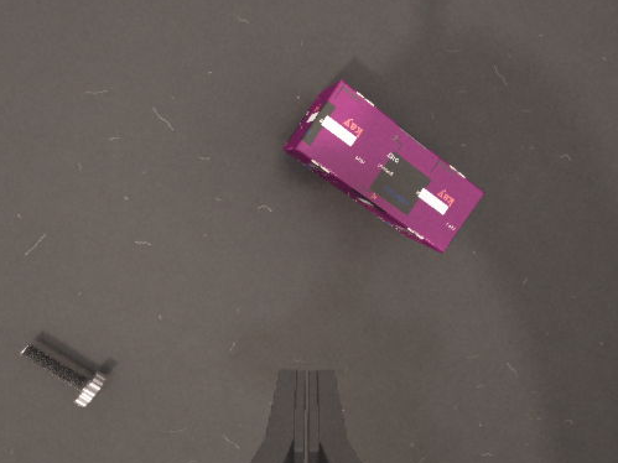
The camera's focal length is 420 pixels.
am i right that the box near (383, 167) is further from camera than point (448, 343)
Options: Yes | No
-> No
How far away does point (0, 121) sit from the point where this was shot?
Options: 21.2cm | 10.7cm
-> 21.2cm
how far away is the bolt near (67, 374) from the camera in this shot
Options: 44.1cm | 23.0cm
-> 23.0cm
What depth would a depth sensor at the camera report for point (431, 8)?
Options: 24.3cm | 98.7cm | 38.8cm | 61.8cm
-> 24.3cm
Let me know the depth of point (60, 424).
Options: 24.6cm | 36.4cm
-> 24.6cm
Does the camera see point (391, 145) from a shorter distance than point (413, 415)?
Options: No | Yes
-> Yes
